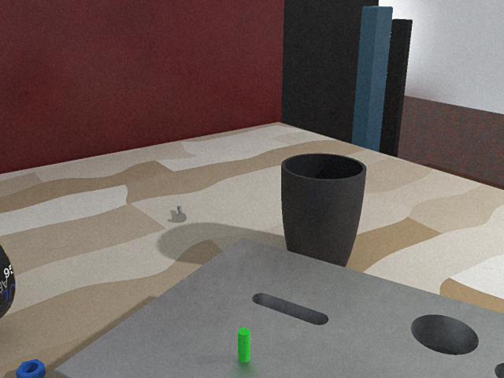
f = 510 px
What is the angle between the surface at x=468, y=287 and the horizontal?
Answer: 0°
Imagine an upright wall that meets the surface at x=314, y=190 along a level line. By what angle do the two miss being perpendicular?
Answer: 90°
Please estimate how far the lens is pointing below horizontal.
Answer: 21°
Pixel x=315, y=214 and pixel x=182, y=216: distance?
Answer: 15 centimetres
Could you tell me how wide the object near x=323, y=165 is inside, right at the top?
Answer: 6 centimetres
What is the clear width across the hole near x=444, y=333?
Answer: 3 centimetres
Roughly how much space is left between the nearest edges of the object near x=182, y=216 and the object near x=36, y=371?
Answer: 20 centimetres
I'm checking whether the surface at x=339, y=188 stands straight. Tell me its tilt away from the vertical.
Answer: 0°
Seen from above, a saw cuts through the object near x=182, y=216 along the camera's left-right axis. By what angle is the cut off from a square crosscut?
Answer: 13°
